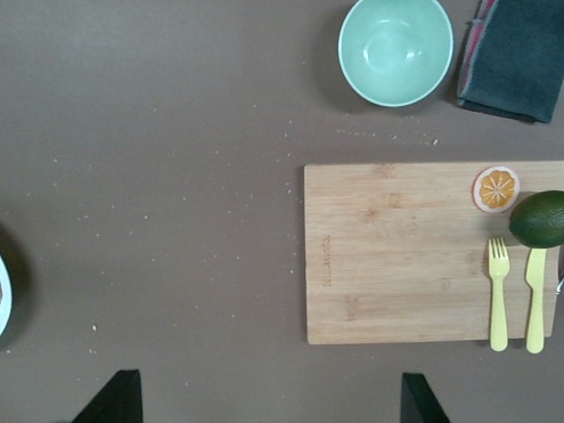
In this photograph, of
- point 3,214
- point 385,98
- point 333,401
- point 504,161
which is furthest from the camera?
point 333,401

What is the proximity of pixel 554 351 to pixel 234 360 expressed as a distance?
1.456ft

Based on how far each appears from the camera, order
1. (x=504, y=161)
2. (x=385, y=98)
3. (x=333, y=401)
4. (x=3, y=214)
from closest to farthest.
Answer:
(x=385, y=98) < (x=504, y=161) < (x=3, y=214) < (x=333, y=401)

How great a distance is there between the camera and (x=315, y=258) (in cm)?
55.3

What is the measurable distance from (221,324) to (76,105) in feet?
1.07

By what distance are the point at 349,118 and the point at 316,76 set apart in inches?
2.42

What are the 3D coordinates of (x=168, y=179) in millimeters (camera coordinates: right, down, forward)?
(-140, -39, 552)

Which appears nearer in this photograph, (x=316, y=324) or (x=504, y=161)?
(x=504, y=161)

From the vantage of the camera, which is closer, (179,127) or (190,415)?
(179,127)

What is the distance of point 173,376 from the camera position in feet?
2.02

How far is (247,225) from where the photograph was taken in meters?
0.56

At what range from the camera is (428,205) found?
20.93 inches

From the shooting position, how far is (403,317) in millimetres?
566

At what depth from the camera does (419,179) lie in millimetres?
526

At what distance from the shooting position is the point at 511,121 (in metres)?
0.52

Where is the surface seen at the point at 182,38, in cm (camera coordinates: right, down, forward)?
(-11.3, -19.8, 51.5)

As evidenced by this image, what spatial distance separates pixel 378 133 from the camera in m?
0.53

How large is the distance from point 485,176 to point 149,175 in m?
0.41

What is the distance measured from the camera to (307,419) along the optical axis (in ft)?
2.04

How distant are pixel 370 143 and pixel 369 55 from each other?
10.0 cm

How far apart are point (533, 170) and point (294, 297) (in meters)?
0.34

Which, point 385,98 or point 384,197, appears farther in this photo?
point 384,197

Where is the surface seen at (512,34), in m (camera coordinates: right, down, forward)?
(0.258, -0.198, 0.483)
